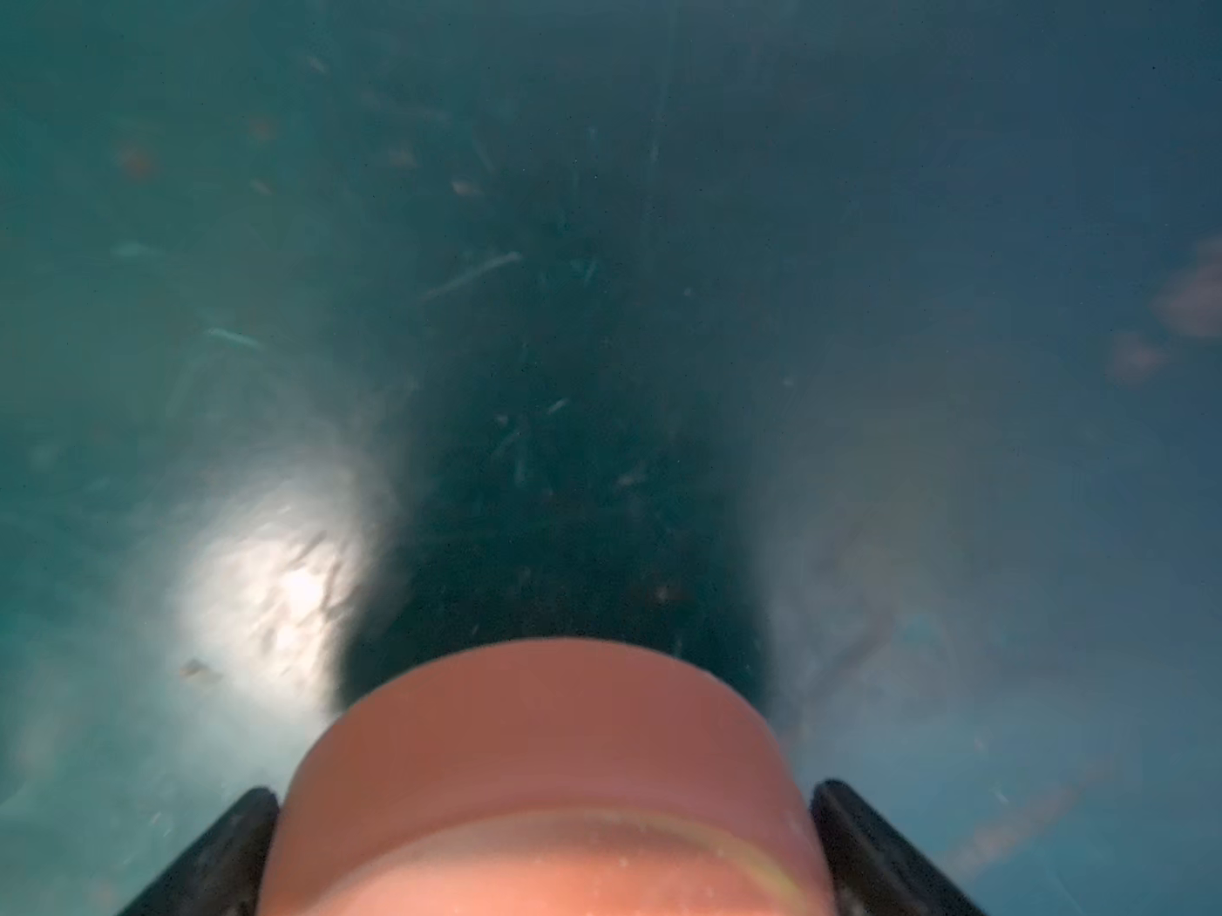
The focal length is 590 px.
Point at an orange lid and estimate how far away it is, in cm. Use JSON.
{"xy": [548, 862], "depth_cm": 7.0}
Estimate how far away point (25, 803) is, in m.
0.118
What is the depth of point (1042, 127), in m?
0.075
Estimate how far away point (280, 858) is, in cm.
7.6
